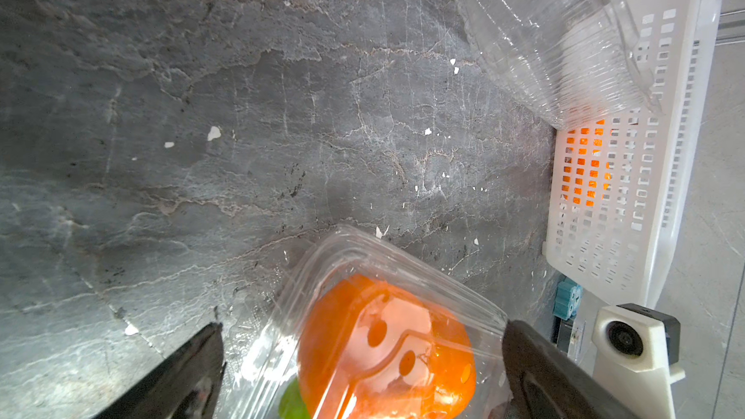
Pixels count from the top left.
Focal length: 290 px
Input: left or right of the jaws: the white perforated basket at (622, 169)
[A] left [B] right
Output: [B] right
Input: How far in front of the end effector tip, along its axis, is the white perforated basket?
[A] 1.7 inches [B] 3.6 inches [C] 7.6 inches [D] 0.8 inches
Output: [C] 7.6 inches
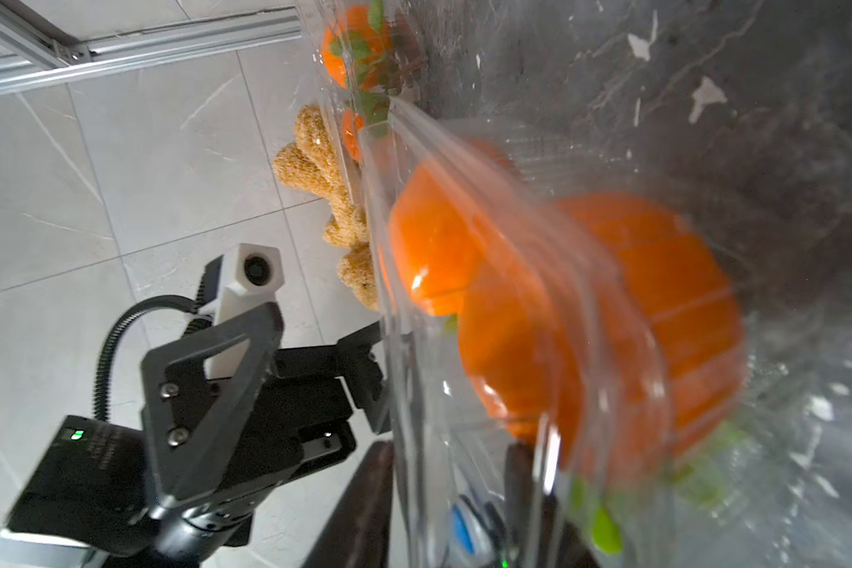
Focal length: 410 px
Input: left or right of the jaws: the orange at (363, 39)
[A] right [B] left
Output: [B] left
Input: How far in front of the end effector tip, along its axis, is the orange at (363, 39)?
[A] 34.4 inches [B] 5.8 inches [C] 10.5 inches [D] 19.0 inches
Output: [C] 10.5 inches
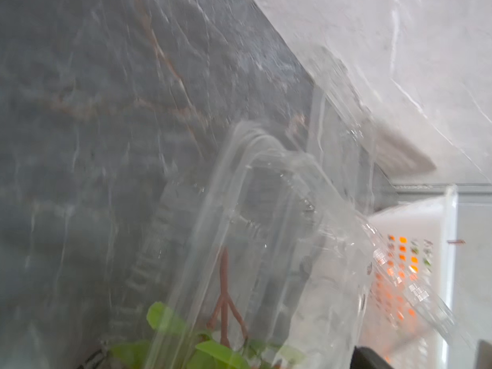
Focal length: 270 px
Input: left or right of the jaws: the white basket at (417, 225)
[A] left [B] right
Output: [B] right
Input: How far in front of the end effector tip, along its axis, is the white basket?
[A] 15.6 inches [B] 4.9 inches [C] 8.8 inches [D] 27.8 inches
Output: [C] 8.8 inches
